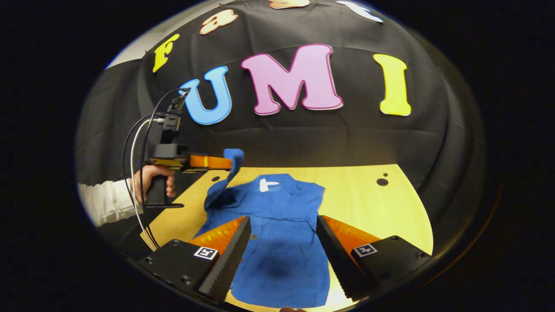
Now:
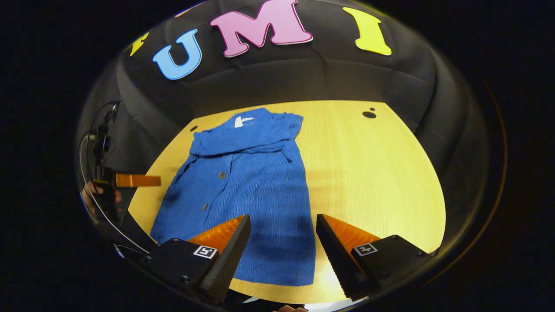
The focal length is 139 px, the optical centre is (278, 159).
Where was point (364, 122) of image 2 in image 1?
[377, 191]
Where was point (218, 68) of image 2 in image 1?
[247, 124]
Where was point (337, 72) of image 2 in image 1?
[358, 140]
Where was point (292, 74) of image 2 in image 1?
[318, 142]
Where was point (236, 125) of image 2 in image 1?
[261, 187]
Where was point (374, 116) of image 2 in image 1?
[387, 182]
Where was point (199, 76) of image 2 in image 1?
[227, 128]
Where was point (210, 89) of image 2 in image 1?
[236, 142]
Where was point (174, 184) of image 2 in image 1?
hidden
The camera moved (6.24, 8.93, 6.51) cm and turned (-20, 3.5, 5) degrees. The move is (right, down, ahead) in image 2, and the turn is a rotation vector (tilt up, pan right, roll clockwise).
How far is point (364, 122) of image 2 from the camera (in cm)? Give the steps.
Match in image 1: (377, 191)
Lens distortion: too large to triangulate
Depth by eye ≈ 37.8 cm
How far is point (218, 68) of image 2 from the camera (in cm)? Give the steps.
Match in image 1: (247, 124)
Lens distortion: too large to triangulate
Depth by eye ≈ 44.0 cm
